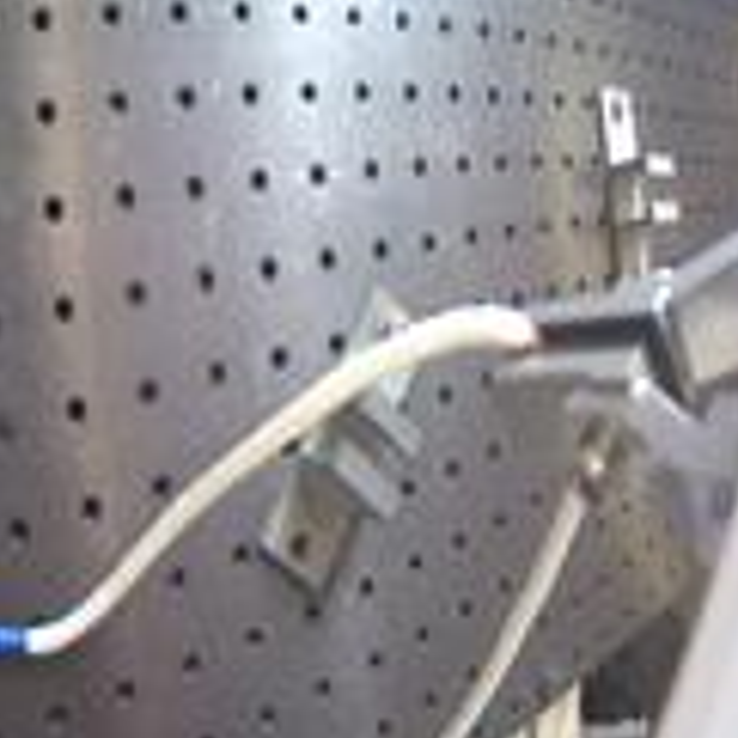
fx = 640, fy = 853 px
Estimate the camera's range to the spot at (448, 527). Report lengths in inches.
Maybe 10.9 inches.
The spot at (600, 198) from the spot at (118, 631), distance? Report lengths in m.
Just about 0.287 meters.
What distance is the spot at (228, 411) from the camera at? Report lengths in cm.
The spot at (228, 411) sits about 22.3 centimeters away.
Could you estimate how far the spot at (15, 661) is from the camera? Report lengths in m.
Somewhere near 0.181 meters.
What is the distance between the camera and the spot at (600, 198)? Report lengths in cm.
I'd say 33.4 centimeters.
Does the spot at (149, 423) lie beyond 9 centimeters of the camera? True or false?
True
